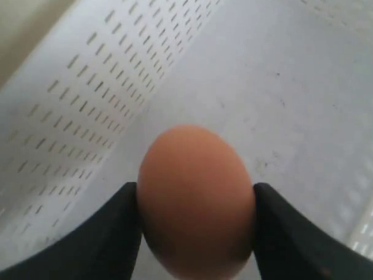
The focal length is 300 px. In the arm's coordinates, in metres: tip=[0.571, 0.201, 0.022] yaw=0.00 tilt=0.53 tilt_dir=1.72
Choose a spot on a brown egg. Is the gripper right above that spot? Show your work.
Brown egg: at (194, 188)
Where the gripper would land: (199, 205)
Gap right in the image ≈ 0.000 m
Gap up in the image ≈ 0.008 m
Image right, in the arm's axes = (cos(yaw), sin(yaw)) = (cos(0.00), sin(0.00)) = (1.000, 0.000)
Image up, in the arm's axes = (-sin(yaw), cos(yaw)) = (0.000, 1.000)
Move = gap right * image right + gap up * image up = 0.000 * (1.000, 0.000) + 0.008 * (0.000, 1.000) = (0.000, 0.008) m
Goal = tip + move = (0.571, 0.201) + (0.000, 0.008) = (0.571, 0.209) m
Distance to move = sqrt(0.000^2 + 0.008^2) = 0.008 m
Lined up (within 0.02 m)? 0.008 < 0.02, so yes
